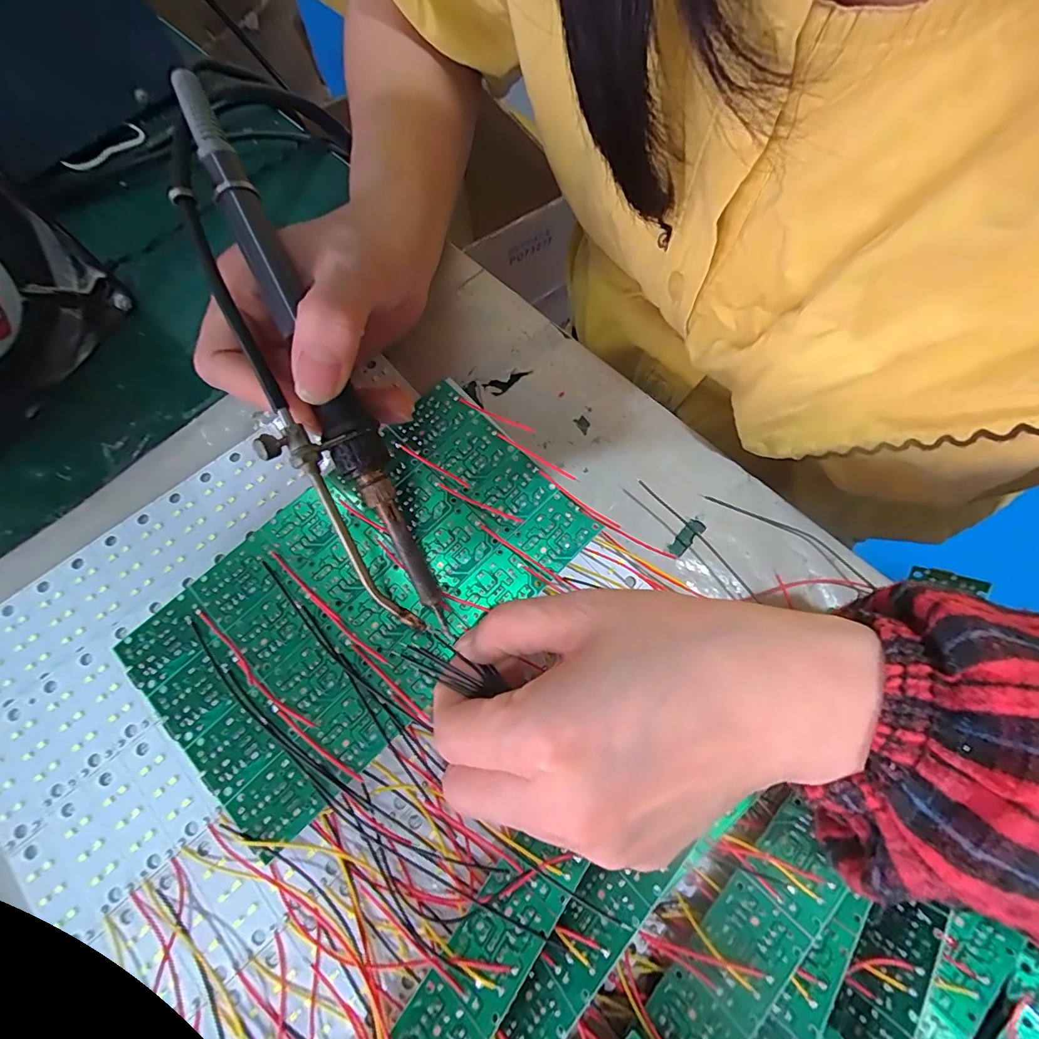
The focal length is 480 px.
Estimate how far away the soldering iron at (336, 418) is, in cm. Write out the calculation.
Opposite edges: (176, 99), (447, 628)
True size parallel to the image plane ≈ 21.0 cm
Size in the image = √((447 − 176)² + (628 − 99)²) = 594 px
Depth = focal length × true size / size in the image = 480 × 21.0 / 594 = 17.0 cm
